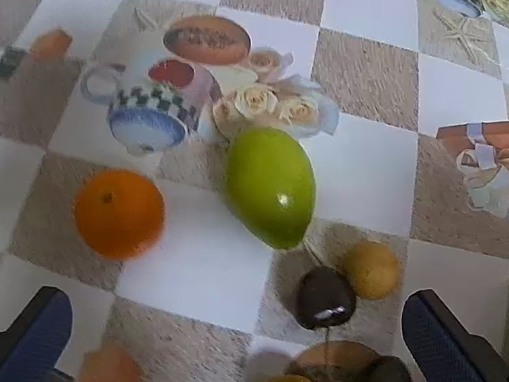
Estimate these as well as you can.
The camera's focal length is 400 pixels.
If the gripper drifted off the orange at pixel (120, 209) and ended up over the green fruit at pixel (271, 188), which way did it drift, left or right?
right
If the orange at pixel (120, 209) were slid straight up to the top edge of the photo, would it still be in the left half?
yes
